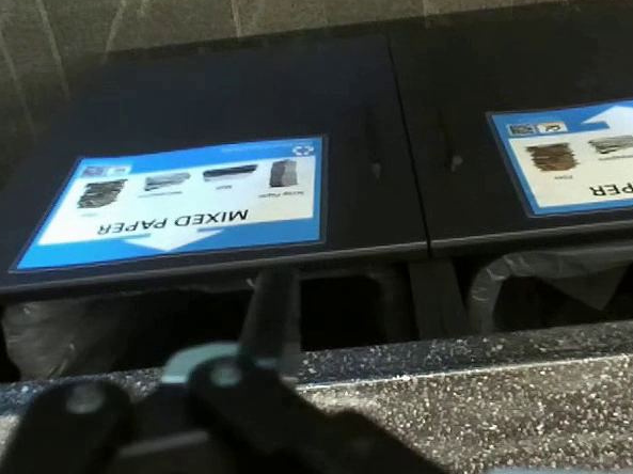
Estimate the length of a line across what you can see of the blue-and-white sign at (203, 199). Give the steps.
Actual size: about 27.8 cm
Edge pixels: (50, 215), (320, 188)
Apparent size = sqrt((320 - 50)^2 + (215 - 188)^2) = 271 px
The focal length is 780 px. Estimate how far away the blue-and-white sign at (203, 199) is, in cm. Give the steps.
Distance from the camera = focal length * actual size / apparent size = 780 * 27.8 / 271 = 80.0 cm
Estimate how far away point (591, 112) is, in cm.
87.3
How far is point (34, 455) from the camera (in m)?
0.10
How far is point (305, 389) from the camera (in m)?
0.53
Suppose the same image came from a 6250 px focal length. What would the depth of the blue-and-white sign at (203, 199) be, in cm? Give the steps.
Distance from the camera = focal length * actual size / apparent size = 6250 * 27.8 / 271 = 641.1 cm
